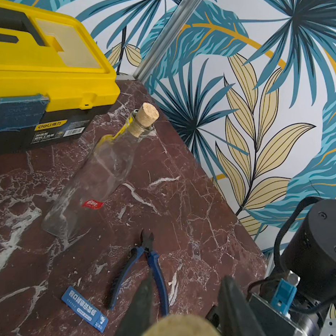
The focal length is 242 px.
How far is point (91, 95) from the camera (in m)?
0.414
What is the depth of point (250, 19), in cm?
67.7
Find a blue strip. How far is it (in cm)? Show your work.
Pixel: (85, 309)
Endpoints: (65, 292), (105, 327)
Span in the image = sqrt((105 - 65)**2 + (327 - 292)**2) = 53 px
True span ~ 8.0 cm
Depth = focal length * true span / span in the image = 242 * 8.0 / 53 = 36.5 cm
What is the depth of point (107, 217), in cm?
48.0
